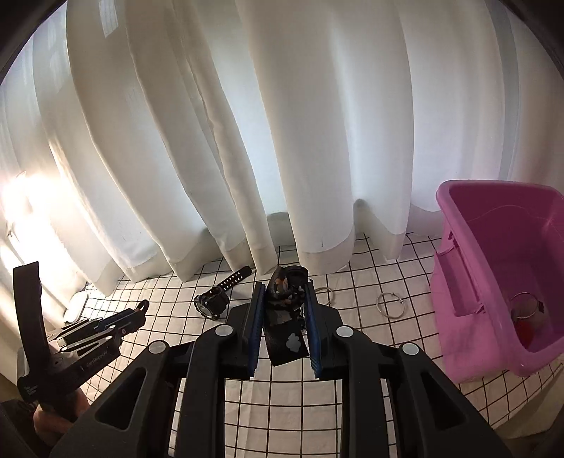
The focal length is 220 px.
How far is it from the black strap keychain located at (286,314) over to point (108,279)? (in cm) Reply in plain English. -> The direct distance between the black strap keychain located at (286,314) and point (108,279) works out to 66.1 centimeters.
which one closer to camera, the black strap keychain located at (286,314) or point (252,193)? Reply in plain English. -> The black strap keychain located at (286,314) and point (252,193) differ in depth, and the closer of them is the black strap keychain located at (286,314).
what's the real distance point (311,224) to point (252,193)
(in cm) Reply in plain English. -> Point (252,193) lies at a distance from point (311,224) of about 9.7 centimeters.
how about point (199,394), is it farther than 8 centimeters from the camera
(yes/no) -> No
I'd like to know the distance between point (433,217) and point (199,394). (in cm) Reply in plain English. -> The distance from point (433,217) to point (199,394) is 44.4 centimeters.
As seen in the photo, which lies farther from the camera: point (108,279) or point (311,224)? Reply in plain English. -> Looking at point (108,279) and point (311,224), the one further back is point (108,279).
In the actual world, point (232,268) is how far from point (331,333)? (in cm) Reply in plain English. -> From point (232,268) to point (331,333) it is 38.0 centimeters.
